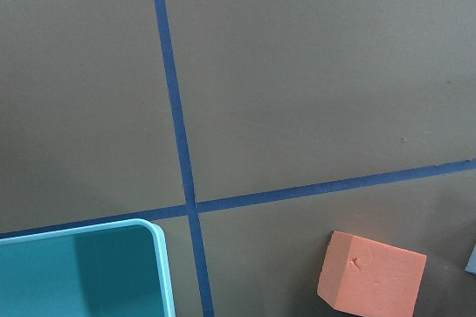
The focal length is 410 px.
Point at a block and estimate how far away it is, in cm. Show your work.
Position in the image: (369, 277)
Endpoints: (323, 266), (418, 291)
Apparent size = √((418 - 323)² + (291 - 266)²) = 98 px
Actual size ≈ 7.9 cm
Distance from the camera = focal length × actual size / apparent size = 410 × 7.9 / 98 = 33.1 cm
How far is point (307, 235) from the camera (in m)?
0.38
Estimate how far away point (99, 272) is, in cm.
36.6
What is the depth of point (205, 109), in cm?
37.6
